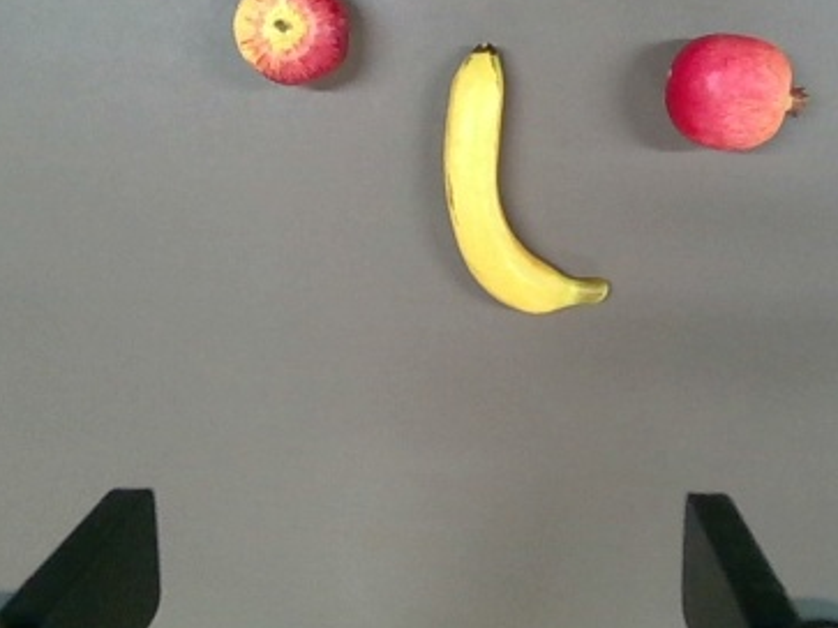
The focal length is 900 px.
**Reading the objects left to right like words in a sentence, does the apple located at (292, 24) come after or before the reddish fruit located at (728, 93)?**
before

**After a quarter turn to the right, which edge would the apple located at (292, 24) be closer to, the top or bottom?**
top

**If the banana located at (506, 271) and the reddish fruit located at (728, 93) exchange spots in this image, where does the banana located at (506, 271) sit relative to the reddish fruit located at (728, 93), left or right?**
right

**Which of the apple located at (292, 24) or the banana located at (506, 271) would a wiper moving downward from the image's top border reach sooner?**
the apple

